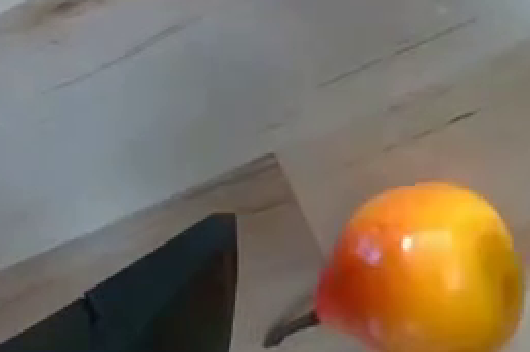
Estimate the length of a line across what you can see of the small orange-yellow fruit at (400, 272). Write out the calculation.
Real size ≈ 3.4 cm
Endpoints: (329, 259), (522, 295)
Size in pixels = √((522 - 329)² + (295 - 259)²) = 196 px
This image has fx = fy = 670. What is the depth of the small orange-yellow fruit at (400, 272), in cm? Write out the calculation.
Distance = focal length × real size / size in pixels = 670 × 3.4 / 196 = 11.6 cm
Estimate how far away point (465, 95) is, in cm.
11.8
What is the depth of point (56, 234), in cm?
12.9
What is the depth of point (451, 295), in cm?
10.9
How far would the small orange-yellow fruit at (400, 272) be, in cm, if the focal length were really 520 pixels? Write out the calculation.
Distance = focal length × real size / size in pixels = 520 × 3.4 / 196 = 9.0 cm
